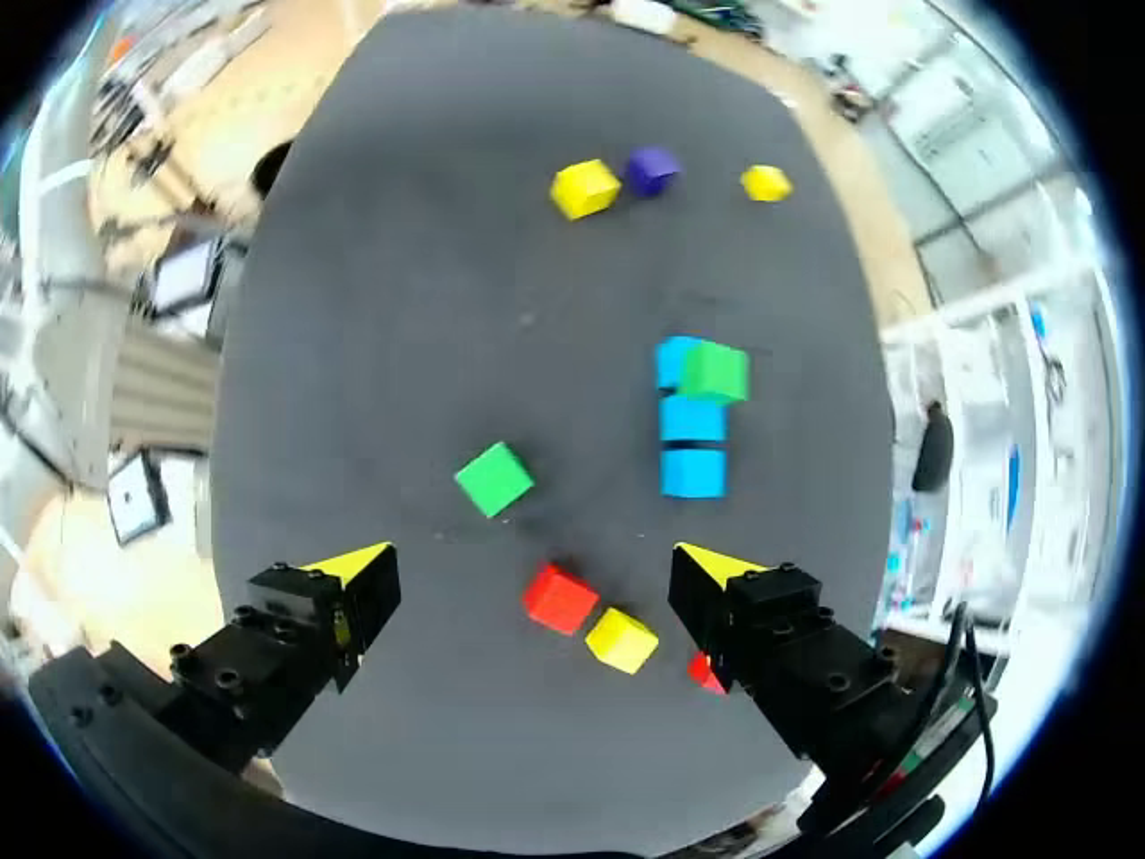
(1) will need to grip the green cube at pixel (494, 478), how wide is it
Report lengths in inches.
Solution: 1.2 inches
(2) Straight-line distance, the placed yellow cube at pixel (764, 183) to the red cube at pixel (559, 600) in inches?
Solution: 16.6 inches
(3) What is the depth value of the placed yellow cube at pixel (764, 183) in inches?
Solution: 11.5 inches
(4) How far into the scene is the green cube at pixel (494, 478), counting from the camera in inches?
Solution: 7.7 inches
